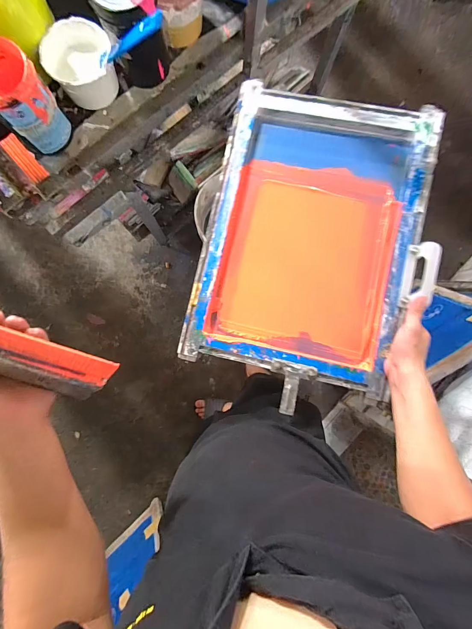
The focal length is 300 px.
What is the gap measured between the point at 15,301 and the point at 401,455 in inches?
59.76

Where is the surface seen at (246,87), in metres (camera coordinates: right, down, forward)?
(0.020, -0.464, 0.614)

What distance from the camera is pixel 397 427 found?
0.471 m

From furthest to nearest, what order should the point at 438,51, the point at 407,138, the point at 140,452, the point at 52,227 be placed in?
1. the point at 438,51
2. the point at 140,452
3. the point at 52,227
4. the point at 407,138

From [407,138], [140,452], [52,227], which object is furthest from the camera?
[140,452]

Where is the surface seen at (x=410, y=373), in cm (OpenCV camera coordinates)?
(27.7, 9.4, 47.7)

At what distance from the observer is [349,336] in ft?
1.903

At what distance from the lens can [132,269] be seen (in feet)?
4.531

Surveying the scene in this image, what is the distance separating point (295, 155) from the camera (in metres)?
0.665

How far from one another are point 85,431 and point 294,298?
1.129m

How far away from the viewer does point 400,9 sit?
1563 mm

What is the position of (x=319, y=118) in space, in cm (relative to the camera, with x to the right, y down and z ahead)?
(17.0, -40.1, 61.4)

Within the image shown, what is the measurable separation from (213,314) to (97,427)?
3.280 feet

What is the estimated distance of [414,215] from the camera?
56.9 centimetres

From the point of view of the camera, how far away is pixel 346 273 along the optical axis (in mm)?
600

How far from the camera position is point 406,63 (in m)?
1.611

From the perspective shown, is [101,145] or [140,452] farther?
[140,452]

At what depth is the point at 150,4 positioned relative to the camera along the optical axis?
0.490m

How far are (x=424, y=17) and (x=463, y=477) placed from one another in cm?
221.3

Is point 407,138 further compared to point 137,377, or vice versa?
point 137,377

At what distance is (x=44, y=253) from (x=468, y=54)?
90.80 inches

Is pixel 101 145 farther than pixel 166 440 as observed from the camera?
No

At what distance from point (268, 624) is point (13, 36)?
0.860m
